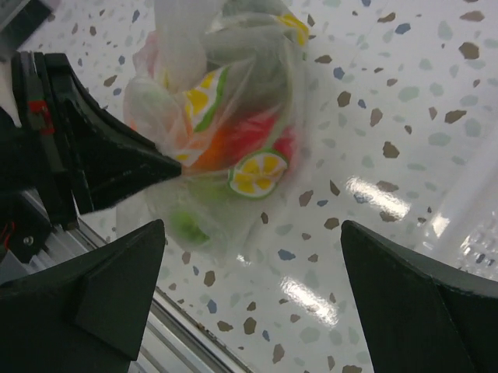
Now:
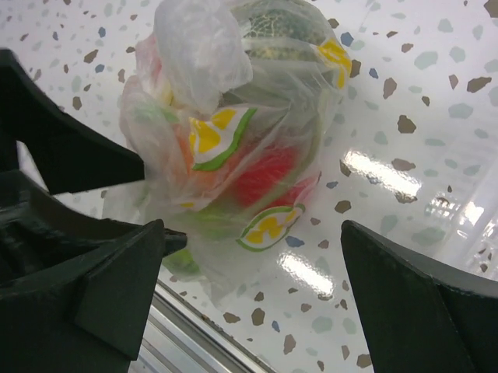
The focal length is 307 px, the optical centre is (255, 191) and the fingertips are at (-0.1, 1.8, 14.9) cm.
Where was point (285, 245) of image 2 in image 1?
[278, 258]
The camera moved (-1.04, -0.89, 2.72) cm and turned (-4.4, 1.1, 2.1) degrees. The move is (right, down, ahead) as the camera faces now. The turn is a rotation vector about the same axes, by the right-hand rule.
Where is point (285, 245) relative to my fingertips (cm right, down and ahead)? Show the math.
Match in image 1: (278, 258)
Lens distortion: small
Without the rotation = (278, 258) rotated by (4.4, -1.1, -2.1) degrees = (274, 233)
Parallax in y = 233 - 245 = -12 px
Pixels from centre = 233 - 191 = 42 px
Depth = (focal length * move down - pixels from centre * move ahead) / parallax = (307 * (-0.89) - 42 * 2.72) / (-12) = (-273.23 - 114.24) / (-12) = -387.47 / (-12) = 32.3 cm
Right of the camera = (x - centre x) * depth / focal length = (285 - 255) * 32.3 / 307 = 3.2 cm
Down from the camera = (y - centre y) * depth / focal length = (245 - 191) * 32.3 / 307 = 5.7 cm
From the fingertips = (right, down, depth) - fingertips = (3.2, 5.7, 32.3) - (-0.1, 1.8, 14.9) = (3.3, 3.9, 17.4) cm
Between the fingers? no
